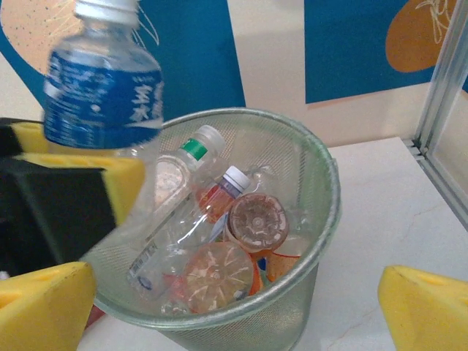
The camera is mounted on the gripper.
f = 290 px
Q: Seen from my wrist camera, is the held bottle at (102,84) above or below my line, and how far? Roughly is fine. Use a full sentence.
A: Relative to where the jaws point in the wrist view, the held bottle at (102,84) is 48 millimeters up.
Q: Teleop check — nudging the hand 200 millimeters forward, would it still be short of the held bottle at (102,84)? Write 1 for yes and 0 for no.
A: 0
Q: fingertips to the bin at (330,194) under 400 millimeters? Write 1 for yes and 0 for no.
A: 1
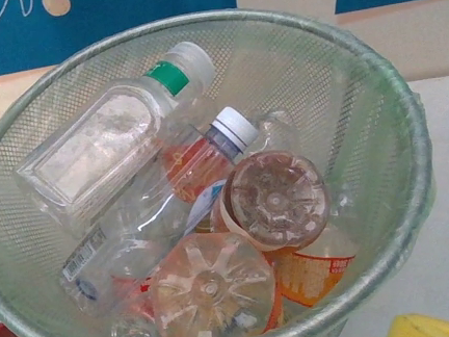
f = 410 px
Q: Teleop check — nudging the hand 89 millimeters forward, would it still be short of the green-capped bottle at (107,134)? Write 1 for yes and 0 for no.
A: 1
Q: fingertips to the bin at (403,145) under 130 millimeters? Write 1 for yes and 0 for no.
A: 0
